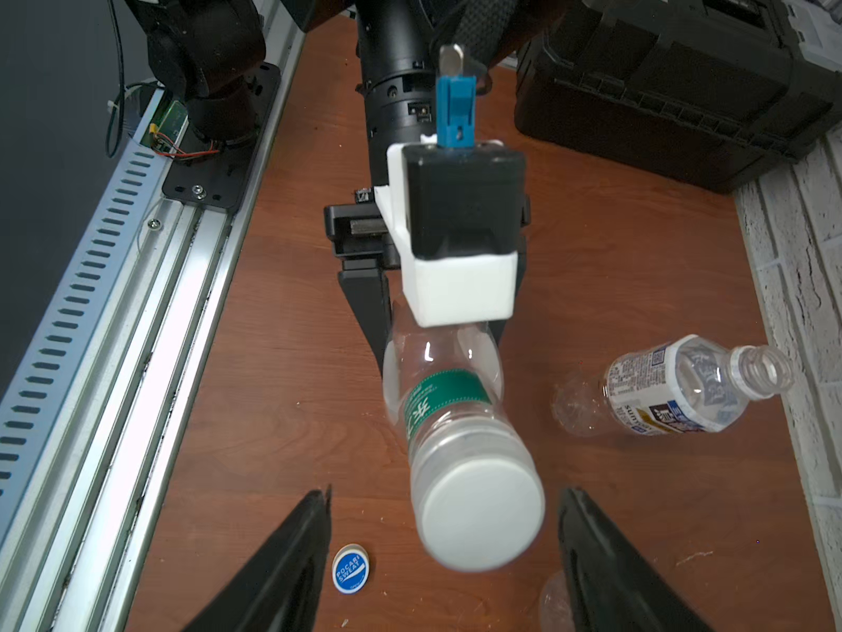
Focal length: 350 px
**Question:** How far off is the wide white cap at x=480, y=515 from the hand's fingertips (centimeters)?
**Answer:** 1.1

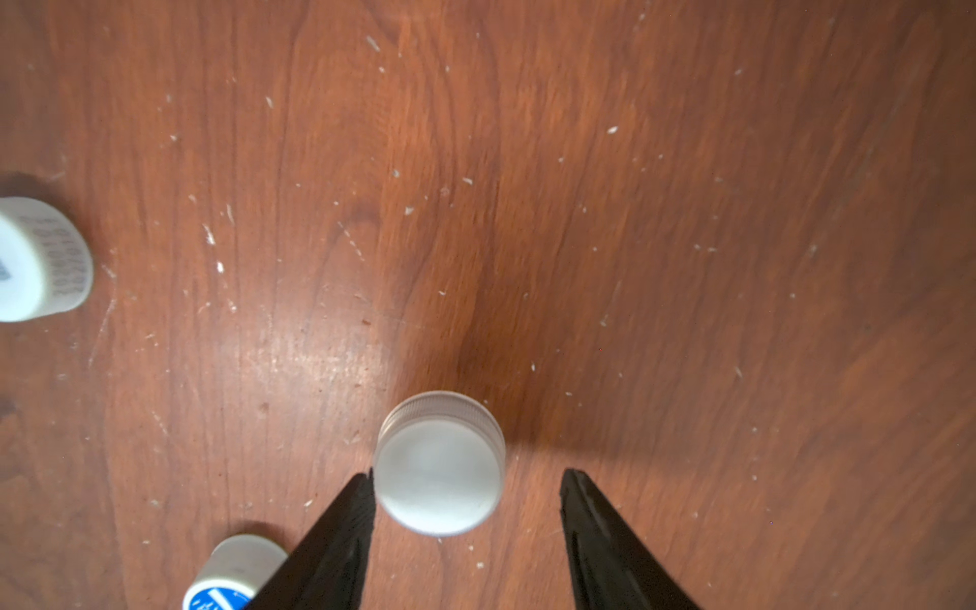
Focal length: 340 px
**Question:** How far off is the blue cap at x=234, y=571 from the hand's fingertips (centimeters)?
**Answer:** 8.7

